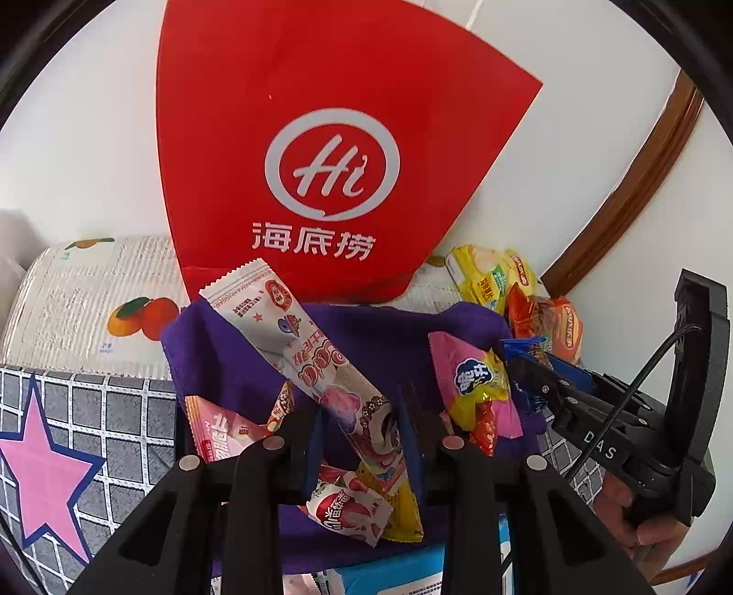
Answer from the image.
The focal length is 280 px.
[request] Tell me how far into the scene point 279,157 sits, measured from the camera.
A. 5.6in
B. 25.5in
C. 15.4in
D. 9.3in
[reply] A
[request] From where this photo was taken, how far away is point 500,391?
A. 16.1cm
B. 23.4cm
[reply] B
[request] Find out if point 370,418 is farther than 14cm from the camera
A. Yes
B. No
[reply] B
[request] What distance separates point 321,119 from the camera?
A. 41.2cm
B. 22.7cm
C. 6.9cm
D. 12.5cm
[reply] D
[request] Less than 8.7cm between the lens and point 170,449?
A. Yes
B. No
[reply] B
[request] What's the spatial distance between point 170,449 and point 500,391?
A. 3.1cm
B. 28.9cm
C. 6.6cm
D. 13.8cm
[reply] B
